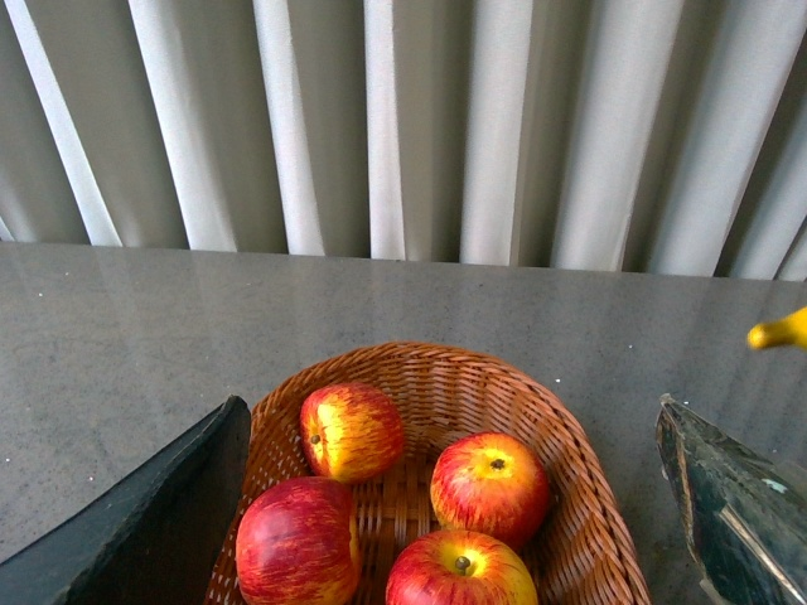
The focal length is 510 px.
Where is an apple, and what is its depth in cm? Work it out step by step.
Location: (298, 555)
Edges: (236, 540), (357, 540)
Span in pixels = 357 − 236 = 121 px
True span ≈ 6.1 cm
Depth = focal length × true span / span in pixels = 510 × 6.1 / 121 = 25.7 cm
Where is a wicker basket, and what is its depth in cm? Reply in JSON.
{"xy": [452, 391], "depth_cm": 39.7}
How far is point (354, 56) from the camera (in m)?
0.59
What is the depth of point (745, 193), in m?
0.62
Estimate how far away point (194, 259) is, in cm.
70.2
